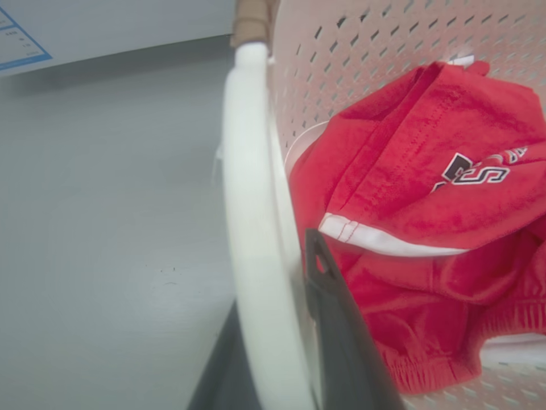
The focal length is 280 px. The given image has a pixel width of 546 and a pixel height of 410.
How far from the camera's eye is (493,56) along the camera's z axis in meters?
0.18

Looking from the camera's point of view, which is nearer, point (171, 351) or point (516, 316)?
point (516, 316)

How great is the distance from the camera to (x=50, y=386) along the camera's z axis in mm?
195

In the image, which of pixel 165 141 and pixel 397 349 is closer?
pixel 397 349

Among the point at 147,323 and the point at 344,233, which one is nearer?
the point at 344,233

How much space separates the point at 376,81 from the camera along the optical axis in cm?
18.6

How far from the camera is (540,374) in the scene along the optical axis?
0.14m

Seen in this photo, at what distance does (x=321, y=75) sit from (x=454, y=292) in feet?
0.49

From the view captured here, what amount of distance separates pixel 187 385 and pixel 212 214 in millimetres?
125

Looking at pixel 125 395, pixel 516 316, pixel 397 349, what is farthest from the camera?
pixel 125 395

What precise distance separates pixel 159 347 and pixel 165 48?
0.736 feet

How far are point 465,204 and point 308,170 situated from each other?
0.10m

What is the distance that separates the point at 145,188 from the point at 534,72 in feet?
1.01

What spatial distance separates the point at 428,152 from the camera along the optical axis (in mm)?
162

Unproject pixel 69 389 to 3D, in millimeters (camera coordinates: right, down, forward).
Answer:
(-144, 130, 196)

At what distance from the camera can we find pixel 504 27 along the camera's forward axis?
0.537 feet

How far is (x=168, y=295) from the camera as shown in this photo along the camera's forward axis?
206 millimetres

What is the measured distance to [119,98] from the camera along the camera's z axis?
0.22 m

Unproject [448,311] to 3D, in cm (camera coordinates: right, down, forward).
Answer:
(10.7, 6.5, 15.7)

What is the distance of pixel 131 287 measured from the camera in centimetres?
20.5

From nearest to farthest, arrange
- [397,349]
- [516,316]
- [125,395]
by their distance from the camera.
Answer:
[516,316] < [397,349] < [125,395]

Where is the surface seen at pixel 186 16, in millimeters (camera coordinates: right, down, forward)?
(-66, -145, 223)

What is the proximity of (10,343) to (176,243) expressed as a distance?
0.13 metres
